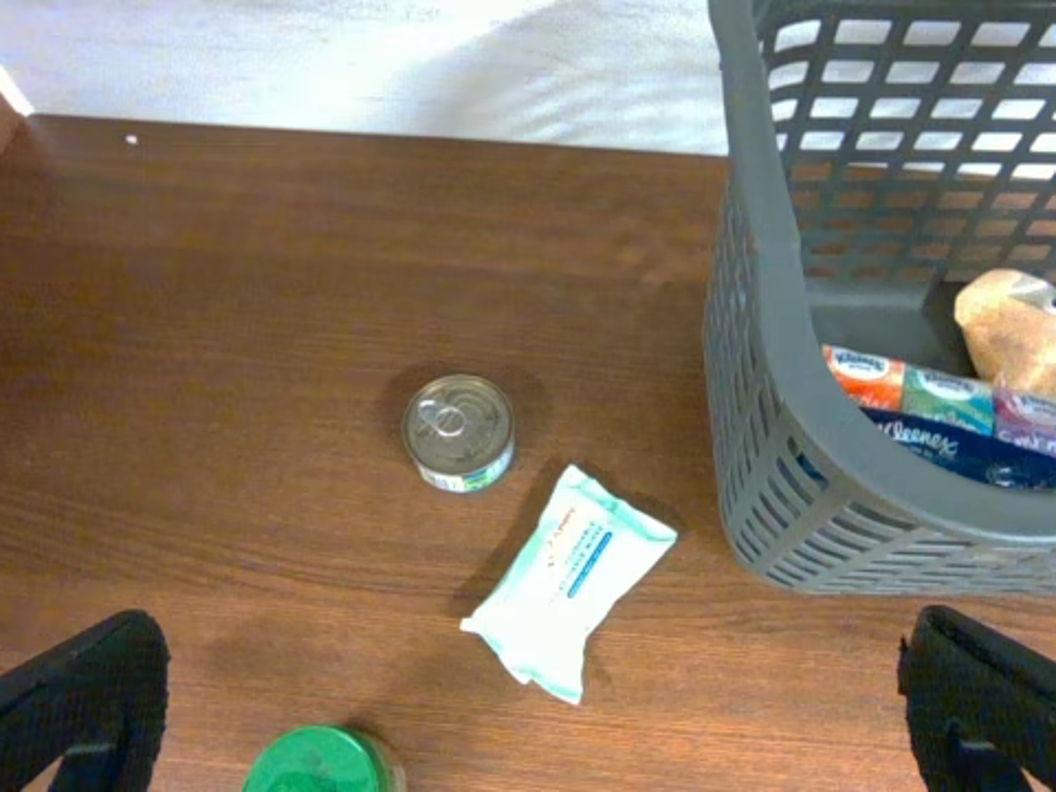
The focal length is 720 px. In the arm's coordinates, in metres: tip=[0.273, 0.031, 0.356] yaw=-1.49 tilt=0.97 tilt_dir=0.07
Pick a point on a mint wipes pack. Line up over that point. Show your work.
Mint wipes pack: at (595, 546)
Where the gripper would land: (547, 762)
Offset right in the picture: about 0.029 m
Offset up in the picture: about 0.121 m
Picture right, in the arm's axes = (cos(yaw), sin(yaw)) = (cos(-1.49), sin(-1.49)) = (0.081, -0.997)
Picture up, in the arm's axes = (-sin(yaw), cos(yaw)) = (0.997, 0.081)
Move = offset right * picture right + offset up * picture up = 0.029 * (0.081, -0.997) + 0.121 * (0.997, 0.081) = (0.123, -0.019) m
New position = tip + move = (0.273, 0.031) + (0.123, -0.019) = (0.396, 0.012) m
Length of the move = sqrt(0.123^2 + (-0.019)^2) = 0.124 m
Lined up to begin with (within 0.02 m)? 0.124 >= 0.02, so no
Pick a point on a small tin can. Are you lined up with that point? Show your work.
Small tin can: at (458, 421)
Where the gripper would land: (547, 762)
Offset right in the picture: about -0.063 m
Offset up in the picture: about 0.205 m
Picture right, in the arm's axes = (cos(yaw), sin(yaw)) = (cos(-1.49), sin(-1.49)) = (0.081, -0.997)
Picture up, in the arm's axes = (-sin(yaw), cos(yaw)) = (0.997, 0.081)
Move = offset right * picture right + offset up * picture up = -0.063 * (0.081, -0.997) + 0.205 * (0.997, 0.081) = (0.199, 0.079) m
New position = tip + move = (0.273, 0.031) + (0.199, 0.079) = (0.472, 0.110) m
Length of the move = sqrt(0.199^2 + 0.079^2) = 0.214 m
Lined up (within 0.02 m)? 0.214 >= 0.02, so no
